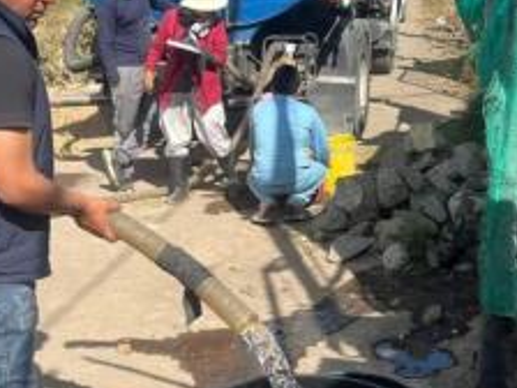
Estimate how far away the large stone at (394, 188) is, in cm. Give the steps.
Edges: (391, 167), (391, 209)
True span ≈ 28.2 cm
Apparent span = 209 - 167 = 42 px
Focal length ≈ 920 px
Distance = focal length × true span / apparent span = 920 × 28.2 / 42 = 617.7 cm
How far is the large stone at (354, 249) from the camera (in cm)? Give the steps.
Edges: (327, 256), (374, 239)
True span ≈ 31.4 cm
Apparent span = √((374 - 327)² + (256 - 239)²) = 50 px
Distance = focal length × true span / apparent span = 920 × 31.4 / 50 = 577.8 cm
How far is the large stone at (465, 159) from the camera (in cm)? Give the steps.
Edges: (468, 142), (468, 179)
True span ≈ 24.4 cm
Apparent span = 179 - 142 = 37 px
Distance = focal length × true span / apparent span = 920 × 24.4 / 37 = 606.7 cm
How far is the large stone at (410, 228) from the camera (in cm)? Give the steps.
Edges: (376, 228), (437, 228)
True span ≈ 37.4 cm
Apparent span = 437 - 376 = 61 px
Distance = focal length × true span / apparent span = 920 × 37.4 / 61 = 564.1 cm
